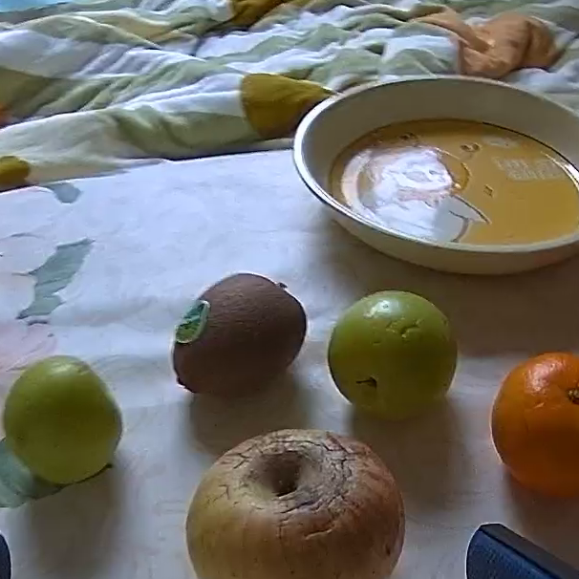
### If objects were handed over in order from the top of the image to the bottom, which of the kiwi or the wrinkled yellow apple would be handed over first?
the kiwi

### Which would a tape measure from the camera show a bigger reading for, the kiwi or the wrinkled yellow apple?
the kiwi

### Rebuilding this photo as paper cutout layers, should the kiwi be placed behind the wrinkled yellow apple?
yes

